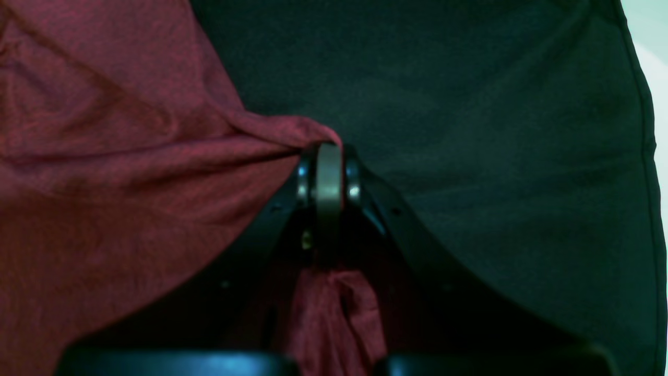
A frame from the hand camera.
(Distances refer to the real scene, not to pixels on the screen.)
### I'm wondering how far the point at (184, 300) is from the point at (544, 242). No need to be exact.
The distance from the point at (544, 242) to the point at (184, 300) is 21 centimetres.

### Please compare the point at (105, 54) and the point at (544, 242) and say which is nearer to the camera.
Of the point at (105, 54) and the point at (544, 242), the shallower in depth is the point at (105, 54).

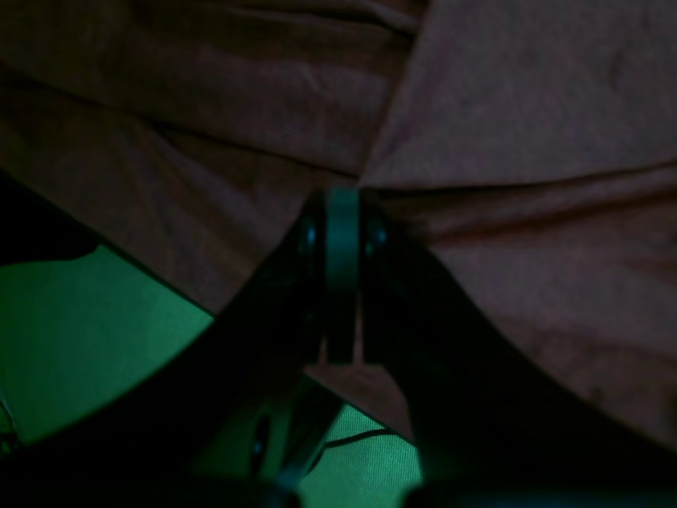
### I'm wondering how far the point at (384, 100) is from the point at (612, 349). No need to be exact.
The distance from the point at (612, 349) to the point at (384, 100) is 13 centimetres.

